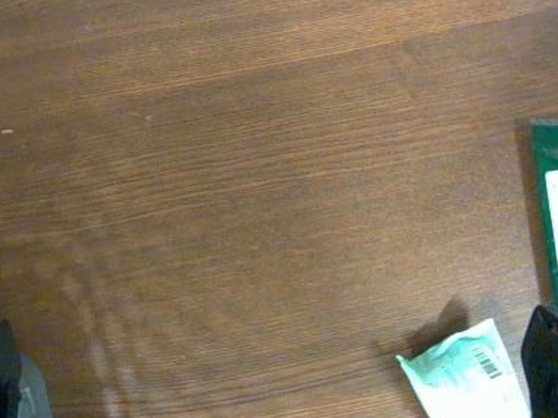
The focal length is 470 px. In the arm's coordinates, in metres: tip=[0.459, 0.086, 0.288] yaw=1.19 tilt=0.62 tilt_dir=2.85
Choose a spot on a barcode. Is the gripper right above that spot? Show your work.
Barcode: pixel (493, 372)
Where the gripper would land: (279, 277)
Error right in the picture ~ 0.155 m
Error up in the picture ~ -0.065 m
Picture right, in the arm's axes = (cos(yaw), sin(yaw)) = (cos(1.19), sin(1.19)) = (0.372, 0.928)
Picture up, in the arm's axes = (-sin(yaw), cos(yaw)) = (-0.928, 0.372)
Move = error right * picture right + error up * picture up = 0.155 * (0.372, 0.928) + (-0.065) * (-0.928, 0.372) = (0.118, 0.120) m
Goal = tip + move = (0.459, 0.086) + (0.118, 0.120) = (0.577, 0.206) m
Length of the move = sqrt(0.118**2 + 0.120**2) = 0.168 m
Lined up (within 0.02 m)? 0.168 >= 0.02, so no
